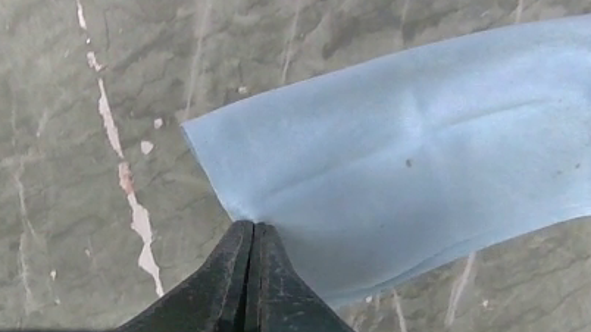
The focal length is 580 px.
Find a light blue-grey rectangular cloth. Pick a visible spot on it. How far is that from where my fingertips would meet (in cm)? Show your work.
Where the fingertips would meet: pixel (284, 239), depth ≈ 14.9 cm
Light blue-grey rectangular cloth: pixel (390, 166), depth ≈ 17.2 cm
Forward = object depth - fingertip depth = 17.2 - 14.9 = 2.3 cm
Right of the fingertips ≈ 3.2 cm
Down from the fingertips ≈ -1.9 cm
Total distance = sqrt(forward^2 + right^2 + down^2) = sqrt(2.3^2 + 3.2^2 + (-1.9)^2) = 4.4 cm
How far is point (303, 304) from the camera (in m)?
0.092
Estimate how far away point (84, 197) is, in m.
0.186
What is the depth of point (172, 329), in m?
0.080
